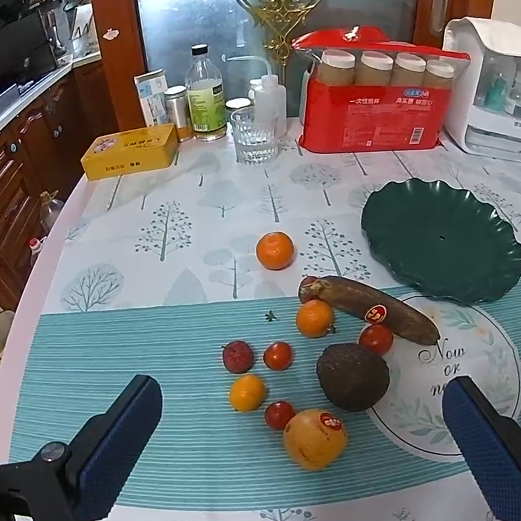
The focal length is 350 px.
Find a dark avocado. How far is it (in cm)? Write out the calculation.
Position in the image: (352, 377)
Edge pixels: (317, 359), (384, 394)
Span in pixels = sqrt((384 - 317)**2 + (394 - 359)**2) = 76 px
Physical span ~ 6.8 cm
Depth = focal length * physical span / span in pixels = 350 * 6.8 / 76 = 31.3 cm
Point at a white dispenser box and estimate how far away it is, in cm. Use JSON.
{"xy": [506, 89], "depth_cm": 52.7}
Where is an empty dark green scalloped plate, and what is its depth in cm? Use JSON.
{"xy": [441, 244], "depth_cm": 45.2}
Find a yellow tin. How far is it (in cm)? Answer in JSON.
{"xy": [129, 151], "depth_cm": 55.2}
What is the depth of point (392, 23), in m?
0.60
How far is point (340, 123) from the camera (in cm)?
55.5
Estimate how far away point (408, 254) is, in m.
0.44
